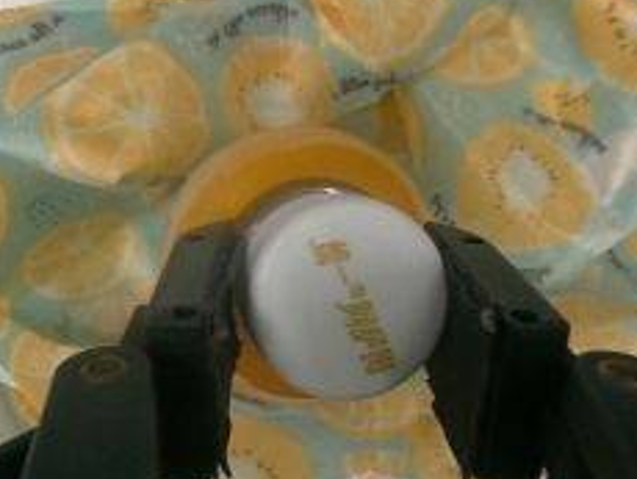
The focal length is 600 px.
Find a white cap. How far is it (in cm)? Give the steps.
Location: (344, 294)
Opposite edges: (242, 294), (444, 294)
Span in pixels = 444 - 242 = 202 px
Physical span ≈ 3.1 cm
Distance = focal length * physical span / span in pixels = 600 * 3.1 / 202 = 9.2 cm
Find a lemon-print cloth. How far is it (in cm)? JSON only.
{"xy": [438, 34], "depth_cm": 20.4}
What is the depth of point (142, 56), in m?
0.172
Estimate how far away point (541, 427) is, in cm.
7.9
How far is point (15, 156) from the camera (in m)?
0.169
